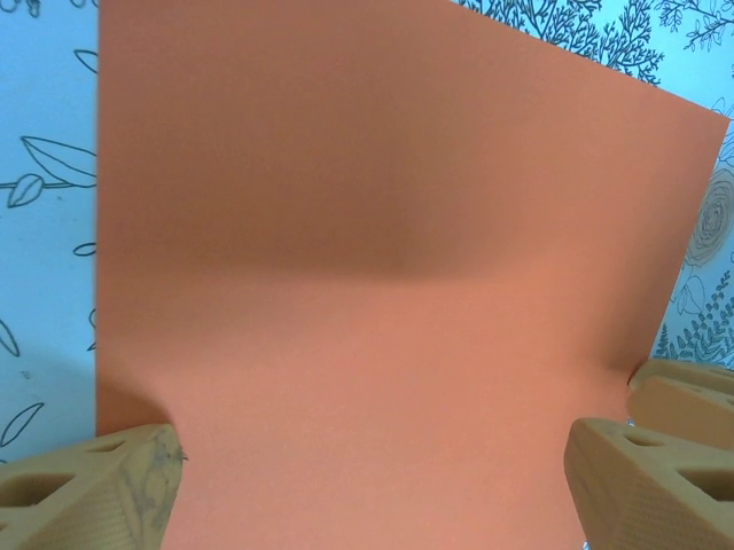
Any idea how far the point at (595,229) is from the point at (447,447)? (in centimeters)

8.2 cm

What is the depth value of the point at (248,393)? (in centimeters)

10.0 cm

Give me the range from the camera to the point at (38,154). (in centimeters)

7.0 cm

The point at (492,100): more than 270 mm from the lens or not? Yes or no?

no

